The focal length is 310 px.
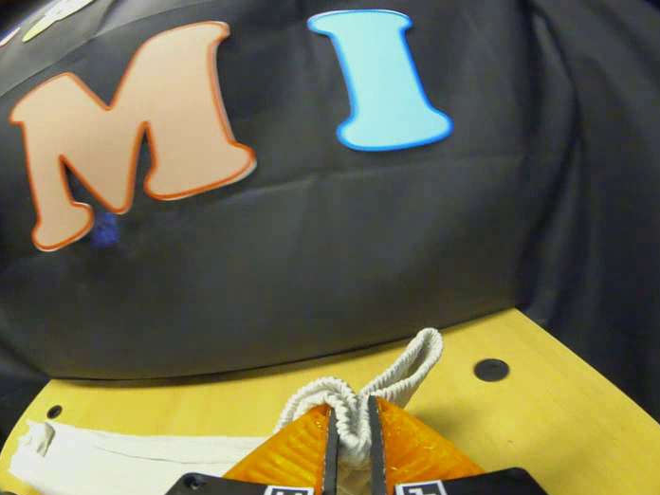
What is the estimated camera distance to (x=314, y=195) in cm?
32.1

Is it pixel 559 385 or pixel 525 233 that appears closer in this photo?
pixel 559 385

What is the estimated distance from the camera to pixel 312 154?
30.2cm

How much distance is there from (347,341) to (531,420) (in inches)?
10.82

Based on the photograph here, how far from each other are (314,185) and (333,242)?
0.254 ft

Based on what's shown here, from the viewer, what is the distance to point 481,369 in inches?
13.51

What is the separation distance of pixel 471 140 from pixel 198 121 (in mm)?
311

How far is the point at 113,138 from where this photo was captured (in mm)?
273

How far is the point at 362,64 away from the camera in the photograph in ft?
0.888

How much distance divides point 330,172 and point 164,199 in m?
0.188

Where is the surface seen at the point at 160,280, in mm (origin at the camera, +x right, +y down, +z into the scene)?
(-212, 41, 334)

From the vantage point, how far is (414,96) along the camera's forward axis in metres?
0.290

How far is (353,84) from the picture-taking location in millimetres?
280

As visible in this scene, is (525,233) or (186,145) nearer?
(186,145)

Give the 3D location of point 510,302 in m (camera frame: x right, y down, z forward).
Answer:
(0.302, 0.099, 0.436)

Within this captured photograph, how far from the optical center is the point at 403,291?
385 millimetres

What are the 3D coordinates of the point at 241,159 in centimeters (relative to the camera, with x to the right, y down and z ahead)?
(-9.4, -10.6, 30.0)

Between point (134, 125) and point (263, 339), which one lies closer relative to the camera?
point (134, 125)

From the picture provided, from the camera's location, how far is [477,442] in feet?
0.762

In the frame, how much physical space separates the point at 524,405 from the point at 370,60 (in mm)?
486

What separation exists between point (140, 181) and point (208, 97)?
0.130m
